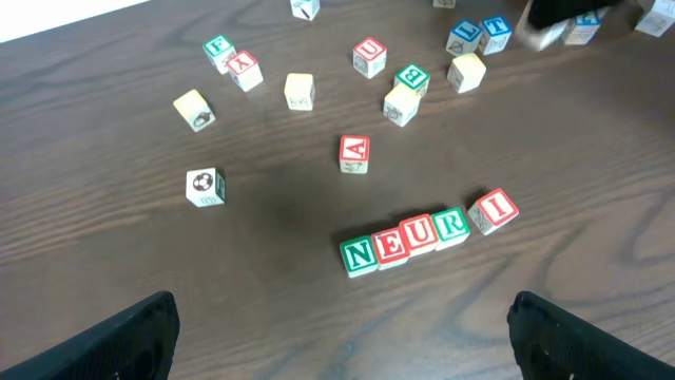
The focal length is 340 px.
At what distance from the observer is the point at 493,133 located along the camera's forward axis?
39.4cm

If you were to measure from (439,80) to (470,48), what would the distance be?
0.177 feet

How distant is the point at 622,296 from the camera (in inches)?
12.58

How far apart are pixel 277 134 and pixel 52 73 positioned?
33.5 cm

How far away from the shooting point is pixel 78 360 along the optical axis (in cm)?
6.5

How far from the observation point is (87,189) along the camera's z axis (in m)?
0.39

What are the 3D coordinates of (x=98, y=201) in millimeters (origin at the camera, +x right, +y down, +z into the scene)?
(-271, 11, 381)

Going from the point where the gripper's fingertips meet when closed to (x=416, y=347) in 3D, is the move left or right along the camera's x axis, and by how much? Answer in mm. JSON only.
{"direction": "right", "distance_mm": 70}

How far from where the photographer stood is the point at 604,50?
434 millimetres

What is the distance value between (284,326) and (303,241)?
0.274ft

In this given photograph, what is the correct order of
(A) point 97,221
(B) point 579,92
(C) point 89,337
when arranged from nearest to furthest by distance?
(C) point 89,337, (A) point 97,221, (B) point 579,92

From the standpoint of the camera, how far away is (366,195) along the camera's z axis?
369mm

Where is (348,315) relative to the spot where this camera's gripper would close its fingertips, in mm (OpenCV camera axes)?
(9, 84, 228)

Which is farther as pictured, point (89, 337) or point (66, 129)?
point (66, 129)

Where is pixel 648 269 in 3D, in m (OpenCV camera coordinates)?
(0.298, 0.076, 0.328)

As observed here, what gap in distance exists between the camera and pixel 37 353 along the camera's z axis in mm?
322

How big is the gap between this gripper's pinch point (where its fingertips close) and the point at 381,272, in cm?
25.0

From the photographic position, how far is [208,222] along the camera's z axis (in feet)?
1.20

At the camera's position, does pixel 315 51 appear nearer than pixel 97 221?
No

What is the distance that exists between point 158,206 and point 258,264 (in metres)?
0.13

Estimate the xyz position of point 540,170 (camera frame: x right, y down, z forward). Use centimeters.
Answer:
(21.9, -2.2, 37.3)

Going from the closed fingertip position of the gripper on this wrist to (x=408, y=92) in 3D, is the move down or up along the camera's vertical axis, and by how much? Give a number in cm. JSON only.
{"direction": "up", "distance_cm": 14.4}

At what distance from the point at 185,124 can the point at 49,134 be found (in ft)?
0.56

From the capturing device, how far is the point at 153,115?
42.3 centimetres

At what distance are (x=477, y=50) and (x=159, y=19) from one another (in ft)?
1.46

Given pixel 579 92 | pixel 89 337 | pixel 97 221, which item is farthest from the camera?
pixel 579 92

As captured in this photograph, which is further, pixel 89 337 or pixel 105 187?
pixel 105 187
